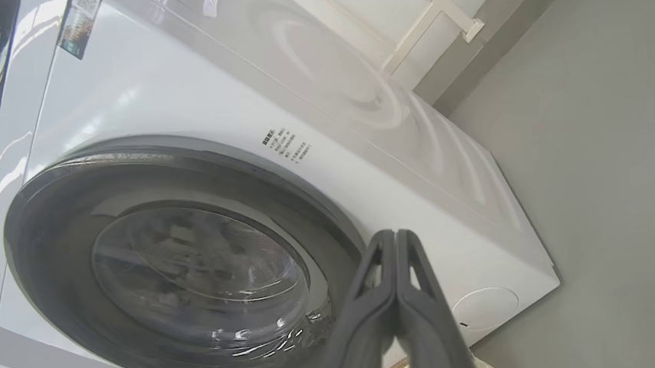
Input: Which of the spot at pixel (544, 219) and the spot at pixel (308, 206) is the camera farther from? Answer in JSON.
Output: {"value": "spot at pixel (544, 219)"}
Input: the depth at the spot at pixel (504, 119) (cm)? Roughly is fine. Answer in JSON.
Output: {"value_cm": 94}
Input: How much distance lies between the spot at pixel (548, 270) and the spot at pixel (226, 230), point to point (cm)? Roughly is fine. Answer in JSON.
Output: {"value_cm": 48}
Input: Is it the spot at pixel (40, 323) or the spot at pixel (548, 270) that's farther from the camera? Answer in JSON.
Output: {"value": "spot at pixel (40, 323)"}
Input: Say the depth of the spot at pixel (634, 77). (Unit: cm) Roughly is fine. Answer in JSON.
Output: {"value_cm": 63}
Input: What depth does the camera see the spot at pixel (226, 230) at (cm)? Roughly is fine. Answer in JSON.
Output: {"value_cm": 53}
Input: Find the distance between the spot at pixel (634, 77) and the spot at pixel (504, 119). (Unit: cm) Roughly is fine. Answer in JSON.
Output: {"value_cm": 33}
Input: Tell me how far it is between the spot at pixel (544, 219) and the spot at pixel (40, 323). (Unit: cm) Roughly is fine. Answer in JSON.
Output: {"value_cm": 88}
